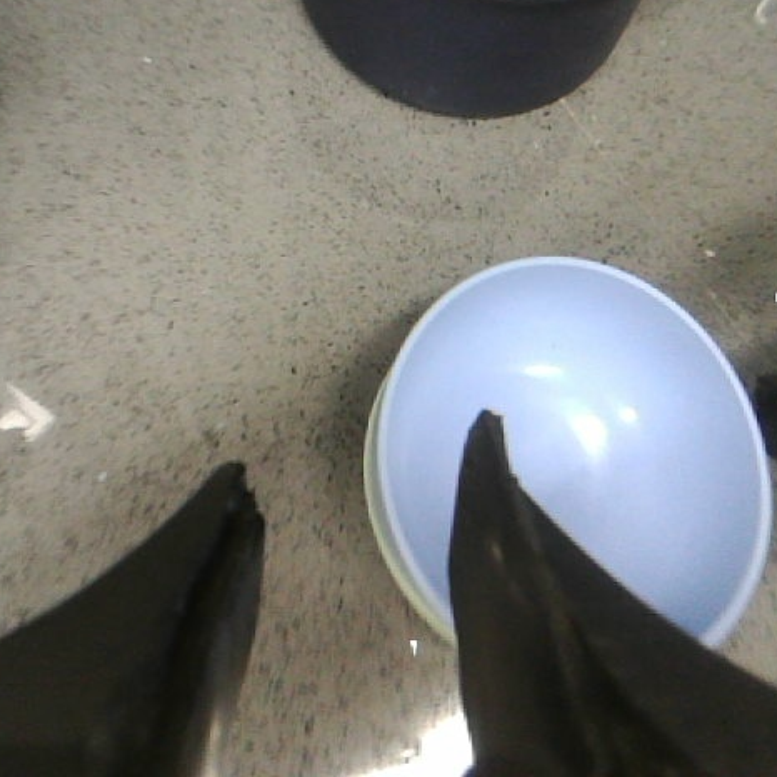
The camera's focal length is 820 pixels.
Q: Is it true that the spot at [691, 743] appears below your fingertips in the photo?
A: yes
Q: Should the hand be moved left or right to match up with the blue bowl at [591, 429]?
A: right
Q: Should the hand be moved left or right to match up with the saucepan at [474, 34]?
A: right
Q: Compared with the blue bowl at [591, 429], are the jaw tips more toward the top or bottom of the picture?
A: bottom
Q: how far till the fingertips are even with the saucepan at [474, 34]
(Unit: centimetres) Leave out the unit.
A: 24.3
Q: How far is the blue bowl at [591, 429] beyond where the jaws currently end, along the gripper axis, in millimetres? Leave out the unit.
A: 189
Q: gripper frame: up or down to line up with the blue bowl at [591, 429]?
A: down
